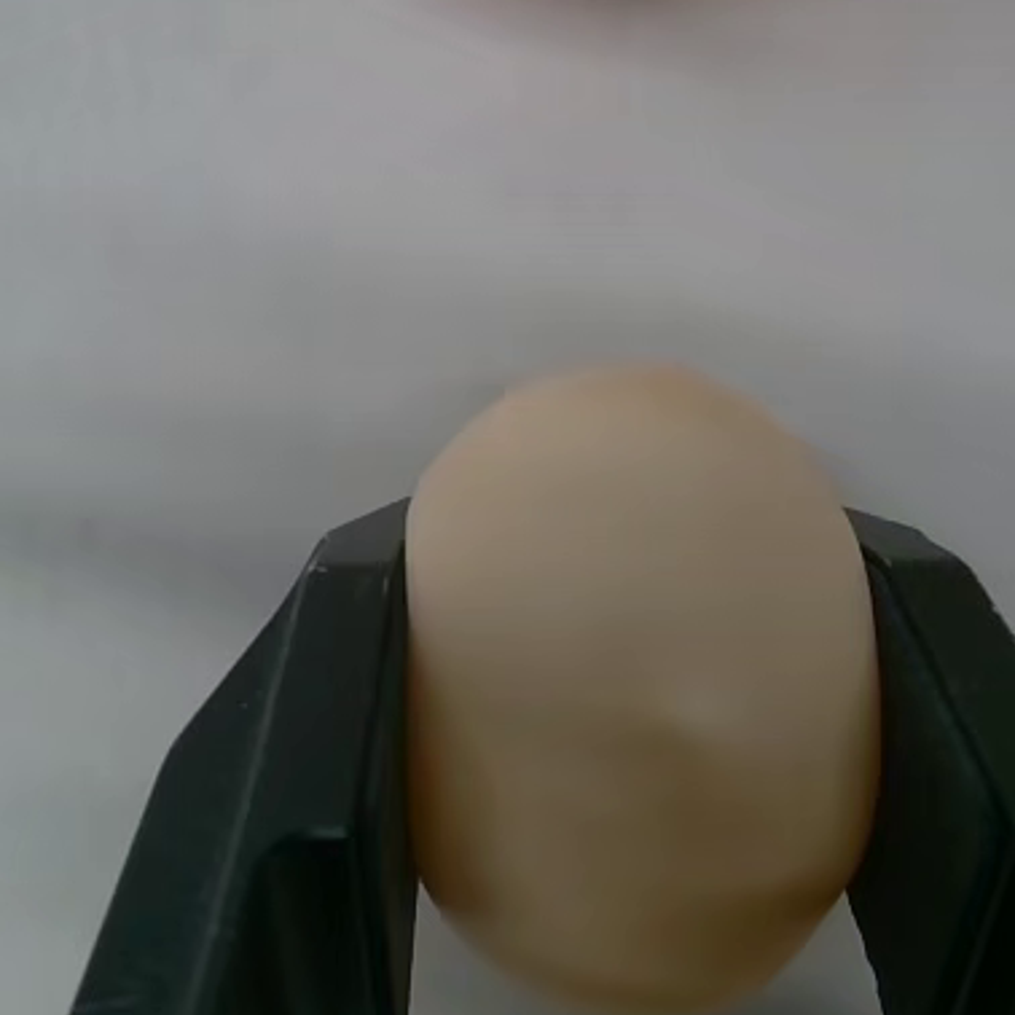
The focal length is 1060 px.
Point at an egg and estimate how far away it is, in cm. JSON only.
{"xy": [645, 704], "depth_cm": 6.8}
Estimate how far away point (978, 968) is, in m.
0.064
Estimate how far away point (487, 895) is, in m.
0.071
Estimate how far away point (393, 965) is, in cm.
6.4
